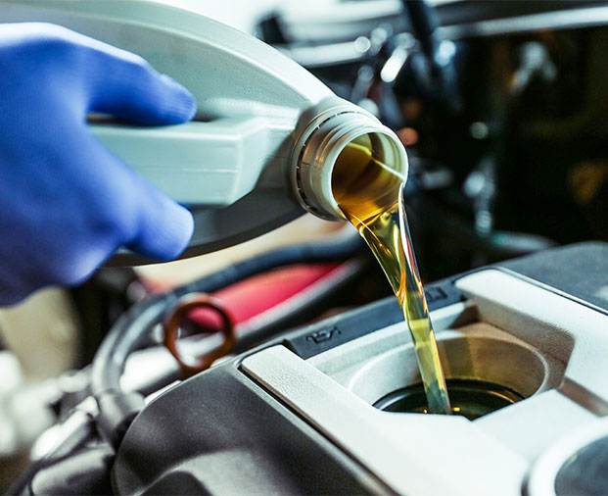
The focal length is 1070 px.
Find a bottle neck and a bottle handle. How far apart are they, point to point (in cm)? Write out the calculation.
Bottle neck: pixel (340, 149), depth: about 46.3 cm
Bottle handle: pixel (195, 156), depth: about 45.6 cm
Offset in the image plane: about 6.2 cm
Depth offset = 46.3 - 45.6 = 0.7 cm
Total distance = sqrt(offset in the image plane^2 + depth offset^2) = sqrt(6.2^2 + 0.7^2) = 6.2 cm
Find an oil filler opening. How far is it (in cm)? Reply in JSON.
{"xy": [465, 370], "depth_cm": 54.4}
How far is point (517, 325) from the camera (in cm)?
52.8
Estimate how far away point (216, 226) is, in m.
0.512
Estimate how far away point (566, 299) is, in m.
0.528
